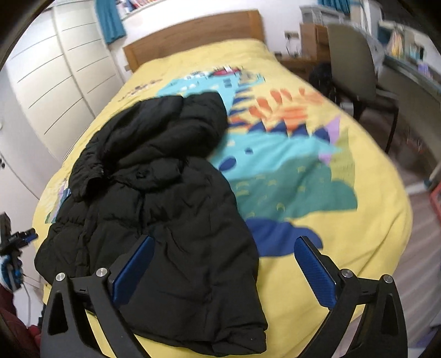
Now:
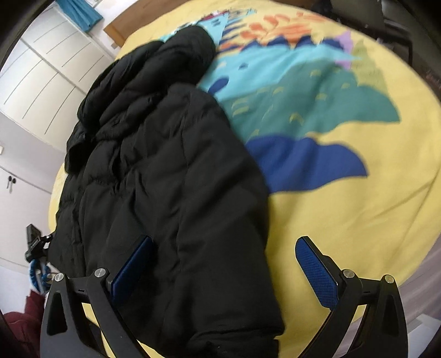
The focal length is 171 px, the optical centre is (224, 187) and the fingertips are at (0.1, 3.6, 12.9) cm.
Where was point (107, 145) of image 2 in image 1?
[130, 192]
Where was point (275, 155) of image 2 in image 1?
[263, 232]
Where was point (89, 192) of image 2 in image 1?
[111, 229]
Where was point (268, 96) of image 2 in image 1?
[263, 184]
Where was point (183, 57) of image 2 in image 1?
[205, 133]
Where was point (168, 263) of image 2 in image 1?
[201, 292]
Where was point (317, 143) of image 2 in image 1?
[292, 225]
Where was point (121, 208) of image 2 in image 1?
[155, 252]
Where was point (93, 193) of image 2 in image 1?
[116, 232]
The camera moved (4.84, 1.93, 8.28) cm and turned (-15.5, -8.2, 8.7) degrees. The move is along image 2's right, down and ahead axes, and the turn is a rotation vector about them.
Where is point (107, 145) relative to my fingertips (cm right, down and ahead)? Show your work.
In image 1: (130, 192)
Lens distortion: too large to triangulate
Depth by eye ≈ 20.9 cm
Right of the camera ≈ -17.8 cm
Down from the camera ≈ -6.5 cm
Offset = (right, down, depth) - fingertips = (-17.8, -6.5, 20.9) - (0.1, 3.6, 12.9) = (-17.9, -10.1, 8.0) cm
Between the fingers? no
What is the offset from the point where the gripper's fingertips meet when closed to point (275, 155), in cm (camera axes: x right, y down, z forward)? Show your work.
In image 1: (263, 232)
Lens distortion: too large to triangulate
Depth by eye ≈ 15.0 cm
Right of the camera ≈ 4.7 cm
Down from the camera ≈ -2.9 cm
Offset = (right, down, depth) - fingertips = (4.7, -2.9, 15.0) - (0.1, 3.6, 12.9) = (4.6, -6.5, 2.1) cm
Between the fingers? no
